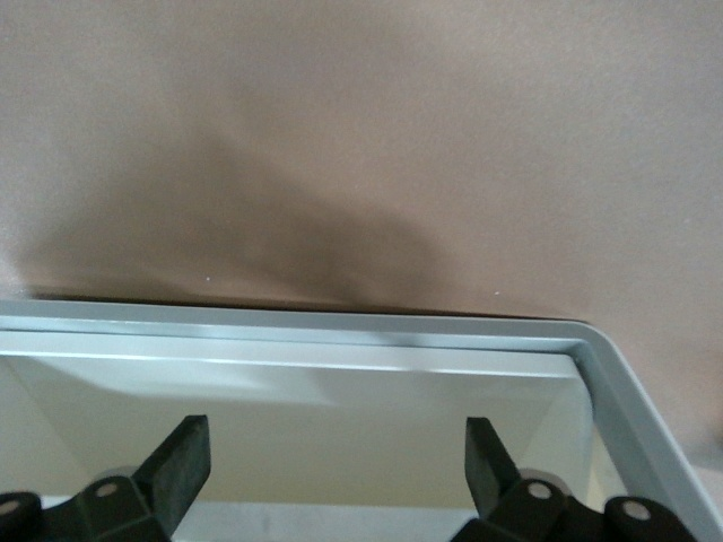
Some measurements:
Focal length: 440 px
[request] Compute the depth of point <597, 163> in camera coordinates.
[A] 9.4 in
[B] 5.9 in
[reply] B
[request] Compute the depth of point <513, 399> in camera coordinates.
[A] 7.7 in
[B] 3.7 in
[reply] A
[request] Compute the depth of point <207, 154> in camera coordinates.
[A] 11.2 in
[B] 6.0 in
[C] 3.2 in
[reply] B
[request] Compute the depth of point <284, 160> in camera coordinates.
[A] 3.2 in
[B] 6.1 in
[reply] B
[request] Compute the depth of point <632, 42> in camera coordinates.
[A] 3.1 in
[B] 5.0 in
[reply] B
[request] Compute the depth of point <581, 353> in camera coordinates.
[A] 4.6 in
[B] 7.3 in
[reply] B
